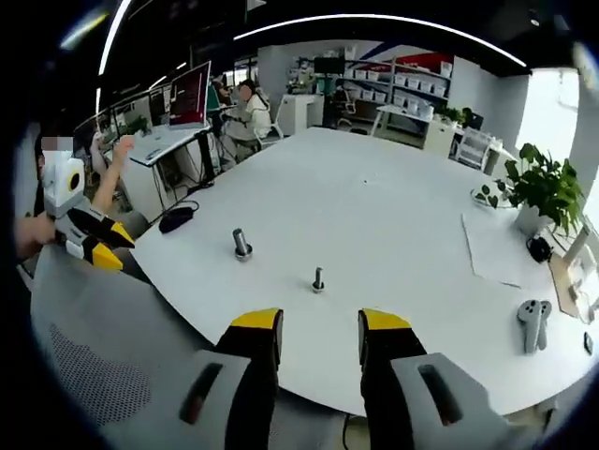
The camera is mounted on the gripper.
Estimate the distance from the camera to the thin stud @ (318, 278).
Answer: The thin stud @ (318, 278) lies at roughly 31.9 cm from the camera.
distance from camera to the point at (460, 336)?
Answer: From the viewpoint of this photo, the point at (460, 336) is 23.6 cm away.
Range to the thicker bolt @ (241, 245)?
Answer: The distance from the camera to the thicker bolt @ (241, 245) is 35.7 cm.
